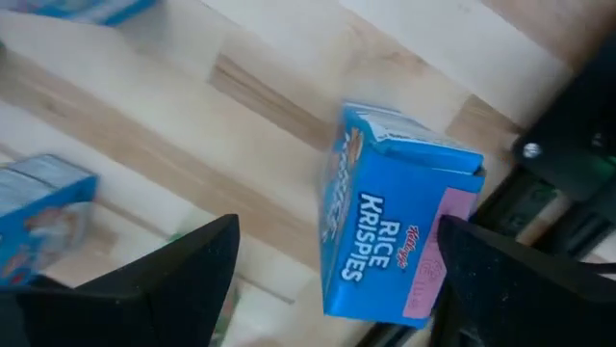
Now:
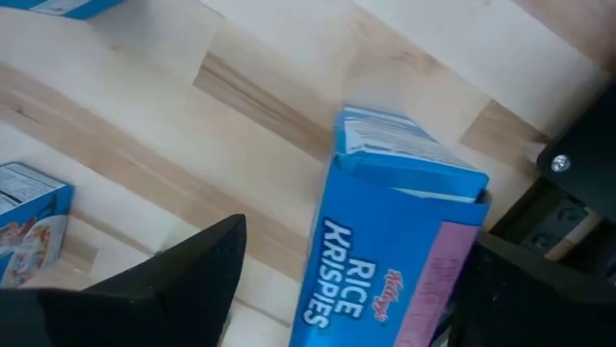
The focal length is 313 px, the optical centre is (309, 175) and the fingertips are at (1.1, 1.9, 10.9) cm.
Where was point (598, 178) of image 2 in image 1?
[565, 163]
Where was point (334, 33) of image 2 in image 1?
[332, 36]
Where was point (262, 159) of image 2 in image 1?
[268, 150]
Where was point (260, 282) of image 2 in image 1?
[267, 264]
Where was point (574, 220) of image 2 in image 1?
[545, 200]
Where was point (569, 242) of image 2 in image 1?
[541, 220]
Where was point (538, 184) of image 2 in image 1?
[515, 170]
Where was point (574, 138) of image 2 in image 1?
[544, 128]
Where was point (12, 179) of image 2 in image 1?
[46, 170]
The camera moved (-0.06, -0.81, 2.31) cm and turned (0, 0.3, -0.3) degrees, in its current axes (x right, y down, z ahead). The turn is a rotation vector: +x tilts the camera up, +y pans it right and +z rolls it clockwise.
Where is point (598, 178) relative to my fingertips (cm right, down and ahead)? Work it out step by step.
Same point in image 1: (565, 163)
Lens distortion: small
Without the rotation = (565, 163) rotated by (0, -0.3, 0.3) degrees = (562, 164)
Disparity in x = 562 - 598 = -36 px
Pixels from centre = 562 - 309 = 253 px
Depth = (focal length * move right - pixels from centre * move ahead) / disparity = (313 * (-0.06) - 253 * 2.31) / (-36) = (-18.78 - 584.43) / (-36) = -603.21 / (-36) = 16.8 cm
Right of the camera ~ 15.7 cm
Down from the camera ~ 0.2 cm
Offset = (right, down, depth) - fingertips = (15.7, 0.2, 16.8) - (1.1, 1.9, 10.9) = (14.6, -1.7, 5.9) cm
Is that point where the fingertips would close? no
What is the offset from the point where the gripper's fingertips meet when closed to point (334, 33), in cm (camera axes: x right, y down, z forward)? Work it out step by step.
Same point in image 1: (332, 36)
Lens distortion: small
Without the rotation = (332, 36) rotated by (0, -0.3, 0.3) degrees = (331, 36)
Disparity in x = 331 - 334 = -3 px, too small to triangulate
Depth ~ 17.5 cm
Right of the camera = (x - centre x) * depth / focal length = (334 - 309) * 17.5 / 313 = 1.4 cm
Down from the camera = (y - centre y) * depth / focal length = (33 - 175) * 17.5 / 313 = -7.9 cm
Offset = (right, down, depth) - fingertips = (1.4, -7.9, 17.5) - (1.1, 1.9, 10.9) = (0.3, -9.8, 6.6) cm
Is that point where the fingertips would close? no
